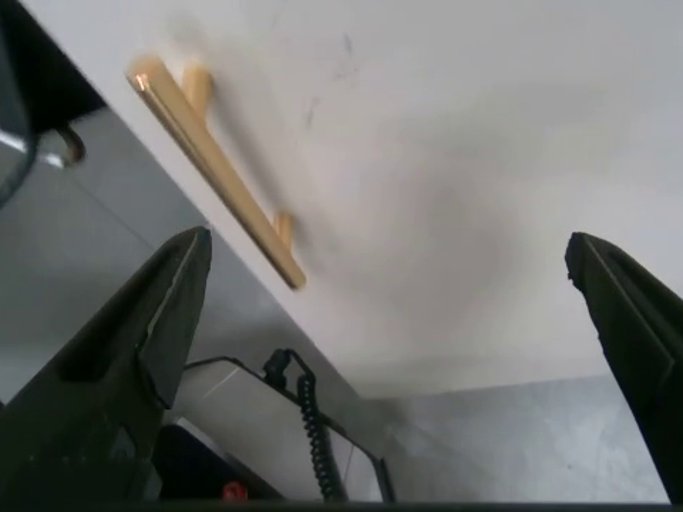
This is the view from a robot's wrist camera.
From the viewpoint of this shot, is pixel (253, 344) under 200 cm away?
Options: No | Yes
Yes
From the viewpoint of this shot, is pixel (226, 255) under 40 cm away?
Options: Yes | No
No
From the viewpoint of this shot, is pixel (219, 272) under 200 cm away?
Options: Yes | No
Yes
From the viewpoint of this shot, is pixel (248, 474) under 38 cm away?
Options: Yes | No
No
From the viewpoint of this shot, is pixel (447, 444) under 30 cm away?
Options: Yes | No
No
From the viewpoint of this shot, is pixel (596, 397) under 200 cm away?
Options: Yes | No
Yes
